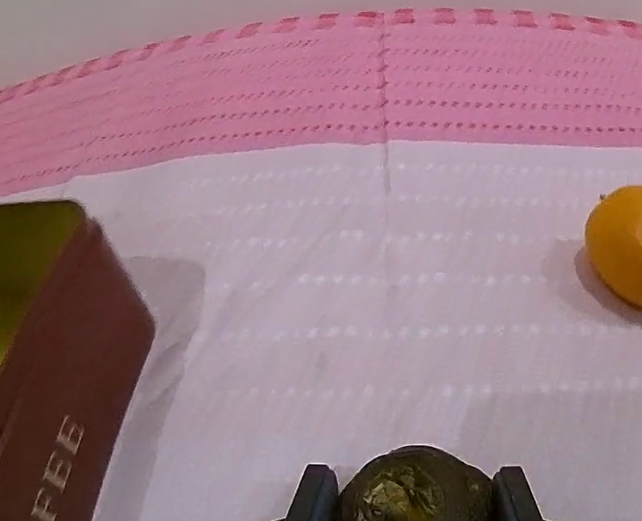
(1) Distance of the point at (515, 312) from the lens?
1) 151 millimetres 2) 514 millimetres 3) 948 millimetres 4) 279 millimetres
Solution: 1
(2) Distance of the point at (79, 168) from the lens?
1) 456 millimetres 2) 254 millimetres 3) 820 millimetres
Solution: 2
(3) Am I right that the point at (154, 164) is closer to the camera than the point at (94, 344), or not?
1) Yes 2) No
Solution: 2
(4) Where along the depth axis is the point at (40, 466), counting from the camera?
1) 158 millimetres 2) 228 millimetres 3) 110 millimetres
Solution: 3
(5) The point at (157, 229): less than 100 millimetres from camera?
1) No 2) Yes
Solution: 1
(6) Tell me how far into the scene the point at (342, 252) sits, measured from the camera.
1) 96 millimetres 2) 179 millimetres
Solution: 2
